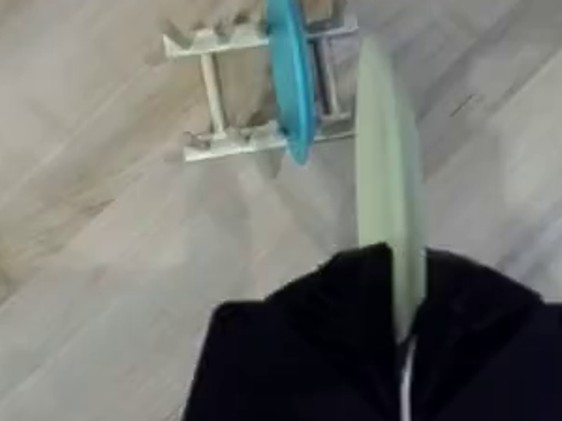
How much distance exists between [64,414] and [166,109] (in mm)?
215

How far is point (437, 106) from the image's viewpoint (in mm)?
465

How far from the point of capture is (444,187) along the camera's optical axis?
0.466 meters

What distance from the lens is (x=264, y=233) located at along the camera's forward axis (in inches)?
18.74

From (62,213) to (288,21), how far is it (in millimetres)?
218

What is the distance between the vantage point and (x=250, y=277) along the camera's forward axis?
0.478 meters

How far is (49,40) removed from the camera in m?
0.482

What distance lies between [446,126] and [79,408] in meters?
0.312

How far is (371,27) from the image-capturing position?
1.529ft

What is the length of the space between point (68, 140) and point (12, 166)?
4.0 centimetres

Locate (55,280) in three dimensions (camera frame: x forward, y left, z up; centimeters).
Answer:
(48.7, 14.6, -4.7)

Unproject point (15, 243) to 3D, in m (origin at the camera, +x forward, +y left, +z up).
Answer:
(0.488, 0.171, -0.022)

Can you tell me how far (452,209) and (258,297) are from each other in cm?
14.6

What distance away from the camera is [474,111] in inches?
18.23

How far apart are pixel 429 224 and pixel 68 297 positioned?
0.808ft

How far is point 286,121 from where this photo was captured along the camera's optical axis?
0.421m

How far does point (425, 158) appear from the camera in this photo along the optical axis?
46.7 cm

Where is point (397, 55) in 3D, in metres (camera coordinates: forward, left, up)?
(0.466, -0.080, 0.107)
